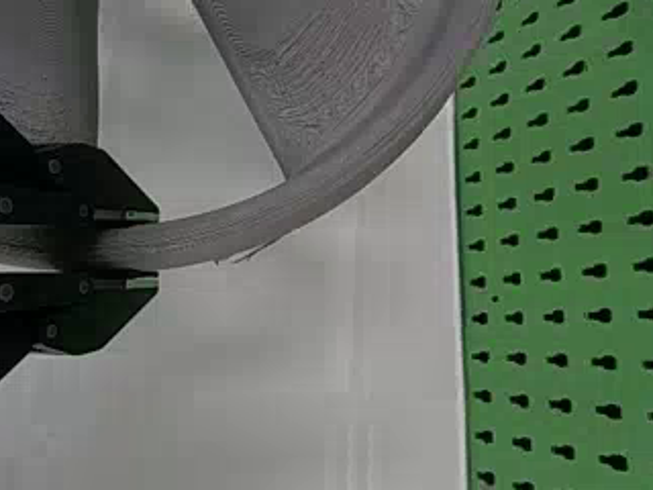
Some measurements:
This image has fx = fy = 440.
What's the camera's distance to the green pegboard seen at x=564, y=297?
~50.5 centimetres

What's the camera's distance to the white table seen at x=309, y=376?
~43.3 centimetres

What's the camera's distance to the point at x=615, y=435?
~43.9 centimetres

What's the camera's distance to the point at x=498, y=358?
~55.4 centimetres

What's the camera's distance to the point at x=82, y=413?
~31.3 centimetres

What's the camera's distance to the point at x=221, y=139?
~41.5 centimetres

